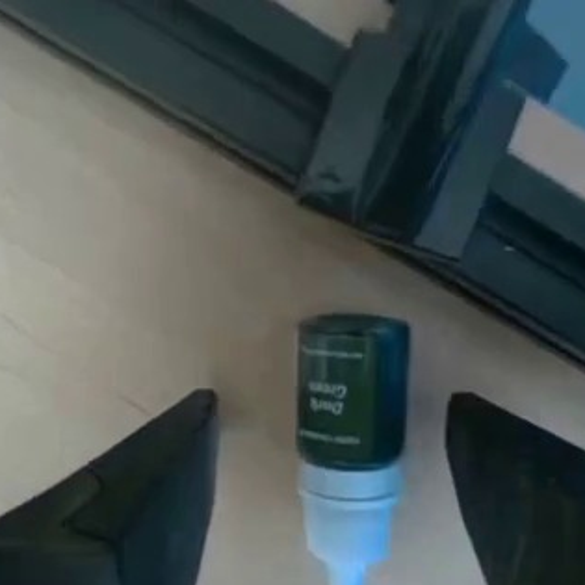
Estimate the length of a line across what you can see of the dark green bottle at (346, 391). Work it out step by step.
Actual span ≈ 1.7 cm
Endpoints: (300, 389), (406, 394)
Apparent span = √((406 - 300)² + (394 - 389)²) = 106 px
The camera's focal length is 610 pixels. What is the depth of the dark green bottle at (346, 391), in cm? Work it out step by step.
Depth = focal length · actual span / apparent span = 610 · 1.7 / 106 = 9.8 cm
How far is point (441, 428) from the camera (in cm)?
10.9
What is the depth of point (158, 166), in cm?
10.1
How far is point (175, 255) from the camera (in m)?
0.103
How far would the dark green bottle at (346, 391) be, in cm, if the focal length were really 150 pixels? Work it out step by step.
Depth = focal length · actual span / apparent span = 150 · 1.7 / 106 = 2.4 cm
